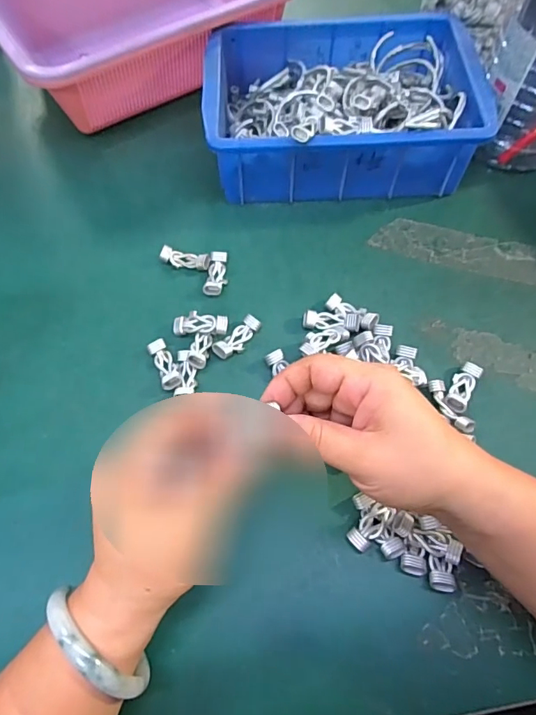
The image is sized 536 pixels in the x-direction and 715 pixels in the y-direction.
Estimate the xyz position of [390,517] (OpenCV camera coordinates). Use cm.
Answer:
(8.1, 10.6, 29.7)

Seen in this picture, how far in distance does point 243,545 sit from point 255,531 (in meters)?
0.011

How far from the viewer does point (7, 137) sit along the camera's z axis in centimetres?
49.9

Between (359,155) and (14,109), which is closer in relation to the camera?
(359,155)

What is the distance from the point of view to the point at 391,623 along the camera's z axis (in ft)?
0.909

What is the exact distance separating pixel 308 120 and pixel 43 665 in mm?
413

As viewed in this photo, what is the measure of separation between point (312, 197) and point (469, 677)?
0.389m

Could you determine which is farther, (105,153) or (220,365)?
(105,153)

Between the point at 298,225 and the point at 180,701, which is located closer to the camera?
the point at 180,701

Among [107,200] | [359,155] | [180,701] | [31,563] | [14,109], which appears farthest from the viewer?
[14,109]

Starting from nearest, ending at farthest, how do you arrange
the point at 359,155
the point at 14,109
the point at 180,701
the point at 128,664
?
the point at 128,664, the point at 180,701, the point at 359,155, the point at 14,109

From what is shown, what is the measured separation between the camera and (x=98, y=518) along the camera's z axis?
0.702ft

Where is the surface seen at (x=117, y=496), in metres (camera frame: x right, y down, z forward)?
(-0.074, 0.068, 0.217)

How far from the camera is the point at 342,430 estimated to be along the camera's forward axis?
23.8cm

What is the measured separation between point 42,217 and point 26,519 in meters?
0.292

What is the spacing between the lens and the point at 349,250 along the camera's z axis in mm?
415

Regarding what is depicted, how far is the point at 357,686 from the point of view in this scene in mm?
262

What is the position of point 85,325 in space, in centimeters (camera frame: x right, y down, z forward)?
(-15.5, -2.7, 38.1)

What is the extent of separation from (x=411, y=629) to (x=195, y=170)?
433 millimetres

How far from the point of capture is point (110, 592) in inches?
8.17

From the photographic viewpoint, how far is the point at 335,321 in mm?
376

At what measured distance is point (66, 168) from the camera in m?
0.476

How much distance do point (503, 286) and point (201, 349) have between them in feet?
0.861
